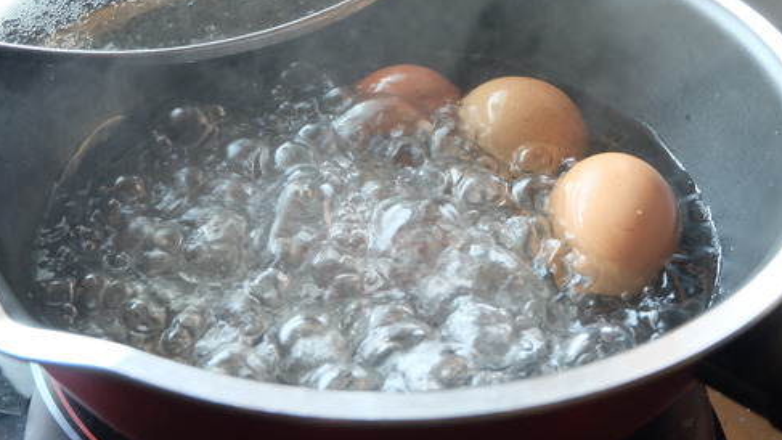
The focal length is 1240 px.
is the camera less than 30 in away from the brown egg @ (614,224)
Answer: Yes.
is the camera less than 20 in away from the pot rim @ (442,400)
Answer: Yes.
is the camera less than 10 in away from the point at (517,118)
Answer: No.
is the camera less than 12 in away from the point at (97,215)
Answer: No.
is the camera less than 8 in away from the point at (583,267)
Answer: No.
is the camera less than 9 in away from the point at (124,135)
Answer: No.
